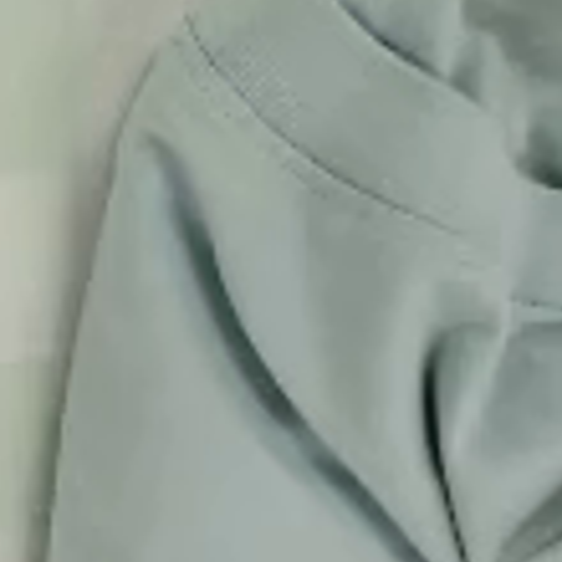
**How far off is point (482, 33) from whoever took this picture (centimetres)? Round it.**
29 centimetres.

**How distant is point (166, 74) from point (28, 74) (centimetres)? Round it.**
3 centimetres.

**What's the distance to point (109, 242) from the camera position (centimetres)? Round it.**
27 centimetres.

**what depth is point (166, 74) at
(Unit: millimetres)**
271 millimetres.

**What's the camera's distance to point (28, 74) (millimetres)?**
262 millimetres.

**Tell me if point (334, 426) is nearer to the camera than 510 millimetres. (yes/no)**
Yes.

